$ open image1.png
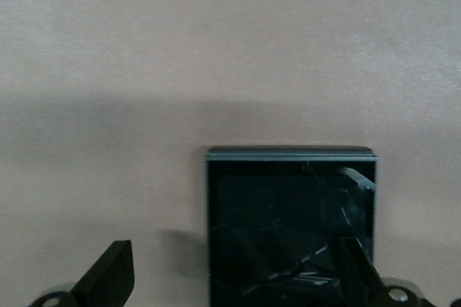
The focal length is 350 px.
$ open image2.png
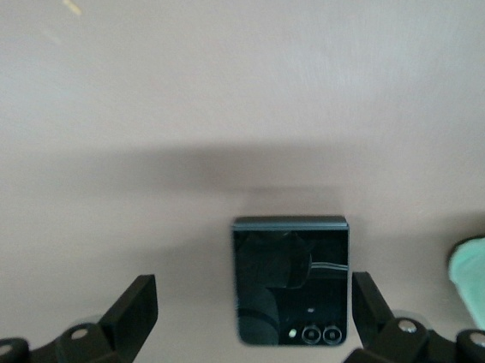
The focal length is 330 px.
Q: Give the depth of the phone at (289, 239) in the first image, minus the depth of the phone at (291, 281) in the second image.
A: -2.0 inches.
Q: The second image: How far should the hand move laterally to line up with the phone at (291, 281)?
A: Right 0.8 inches.
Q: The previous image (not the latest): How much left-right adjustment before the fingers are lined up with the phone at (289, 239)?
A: Right 0.9 inches.
